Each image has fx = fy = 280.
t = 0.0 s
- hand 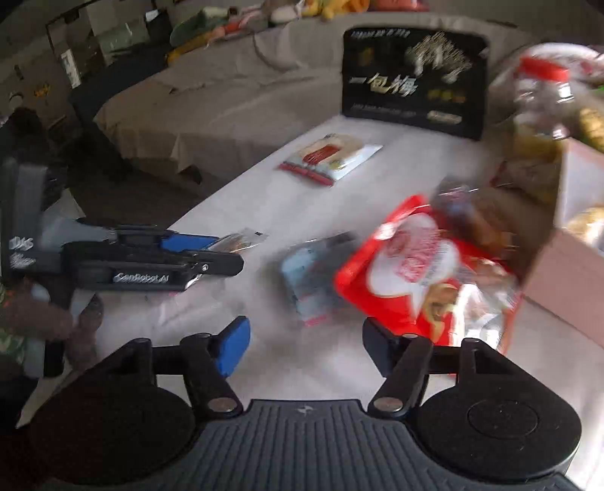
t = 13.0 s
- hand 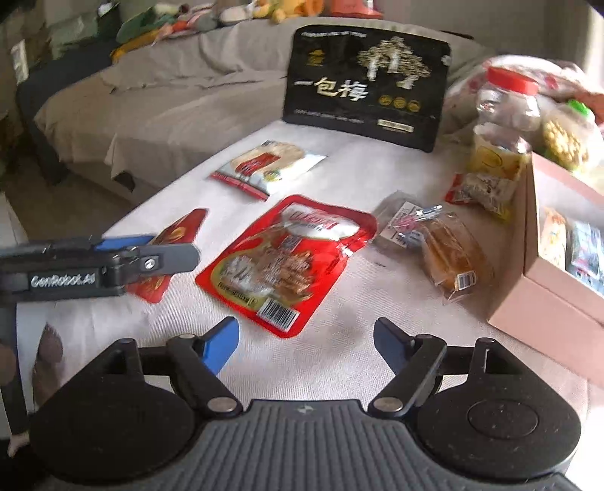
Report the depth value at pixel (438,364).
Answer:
Depth: 0.076m.
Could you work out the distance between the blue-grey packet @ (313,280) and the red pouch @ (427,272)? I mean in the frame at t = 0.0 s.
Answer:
About 0.081m apart.
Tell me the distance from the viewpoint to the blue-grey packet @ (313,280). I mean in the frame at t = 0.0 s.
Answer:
Its depth is about 0.204m.
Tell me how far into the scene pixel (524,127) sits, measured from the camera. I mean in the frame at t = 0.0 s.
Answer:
The camera is 0.242m from pixel (524,127).
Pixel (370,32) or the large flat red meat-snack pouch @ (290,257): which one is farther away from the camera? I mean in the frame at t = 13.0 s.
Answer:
Pixel (370,32) is the farther one.
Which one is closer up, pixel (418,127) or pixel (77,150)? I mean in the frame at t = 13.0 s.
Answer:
The nearer one is pixel (418,127).
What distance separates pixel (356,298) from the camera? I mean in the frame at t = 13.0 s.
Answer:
Approximately 0.190m.
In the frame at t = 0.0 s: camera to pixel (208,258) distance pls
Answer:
Roughly 0.203m.
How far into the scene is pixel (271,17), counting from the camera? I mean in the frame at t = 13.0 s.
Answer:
Depth: 0.832m.
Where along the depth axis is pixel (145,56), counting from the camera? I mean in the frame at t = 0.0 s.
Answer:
About 1.476m.
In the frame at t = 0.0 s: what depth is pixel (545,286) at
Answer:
Approximately 0.144m.
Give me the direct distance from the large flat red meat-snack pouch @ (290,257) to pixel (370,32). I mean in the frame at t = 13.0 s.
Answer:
Close to 0.339m.
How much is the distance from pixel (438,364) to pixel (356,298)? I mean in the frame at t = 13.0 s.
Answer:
I'd say 0.114m.
